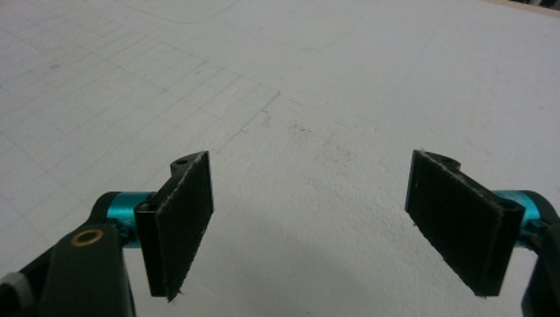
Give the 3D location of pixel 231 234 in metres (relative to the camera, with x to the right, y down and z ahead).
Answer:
(-0.025, 0.039, 0.150)

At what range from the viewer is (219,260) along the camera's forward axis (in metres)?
0.142

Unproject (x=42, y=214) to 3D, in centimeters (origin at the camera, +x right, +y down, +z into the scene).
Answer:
(-13.2, 3.1, 15.8)

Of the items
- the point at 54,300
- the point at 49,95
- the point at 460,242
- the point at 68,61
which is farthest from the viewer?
the point at 68,61

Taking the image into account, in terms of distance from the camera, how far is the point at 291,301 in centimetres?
13.0

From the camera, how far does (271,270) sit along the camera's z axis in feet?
0.455

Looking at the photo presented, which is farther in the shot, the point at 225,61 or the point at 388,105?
the point at 225,61

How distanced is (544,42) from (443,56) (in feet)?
0.341

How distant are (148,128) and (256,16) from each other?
7.01 inches

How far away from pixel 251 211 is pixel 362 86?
5.38 inches

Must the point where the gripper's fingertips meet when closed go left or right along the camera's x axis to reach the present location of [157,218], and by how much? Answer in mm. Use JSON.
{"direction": "left", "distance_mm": 37}

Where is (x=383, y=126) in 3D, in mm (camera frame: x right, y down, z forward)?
(73, -23, 199)

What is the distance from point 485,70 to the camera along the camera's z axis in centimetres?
23.9

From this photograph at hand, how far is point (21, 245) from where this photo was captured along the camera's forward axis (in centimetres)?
14.8

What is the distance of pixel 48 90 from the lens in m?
0.227

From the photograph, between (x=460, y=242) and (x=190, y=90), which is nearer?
(x=460, y=242)

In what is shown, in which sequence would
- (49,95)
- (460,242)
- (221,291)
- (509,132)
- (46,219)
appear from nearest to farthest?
(460,242) → (221,291) → (46,219) → (509,132) → (49,95)

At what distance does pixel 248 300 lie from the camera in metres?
0.130

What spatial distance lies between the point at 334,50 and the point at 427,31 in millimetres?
102

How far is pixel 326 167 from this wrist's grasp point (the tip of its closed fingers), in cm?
6.8

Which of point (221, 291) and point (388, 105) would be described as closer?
point (221, 291)

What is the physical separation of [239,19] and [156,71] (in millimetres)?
111

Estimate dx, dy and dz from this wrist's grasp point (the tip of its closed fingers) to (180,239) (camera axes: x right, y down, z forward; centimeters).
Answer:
(-3.6, 1.3, -3.5)

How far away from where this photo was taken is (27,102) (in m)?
0.219

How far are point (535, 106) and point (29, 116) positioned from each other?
0.373 m

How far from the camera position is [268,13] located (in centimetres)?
30.4

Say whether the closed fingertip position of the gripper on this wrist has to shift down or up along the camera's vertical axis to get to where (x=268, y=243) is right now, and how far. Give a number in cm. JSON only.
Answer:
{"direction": "down", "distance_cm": 3.5}
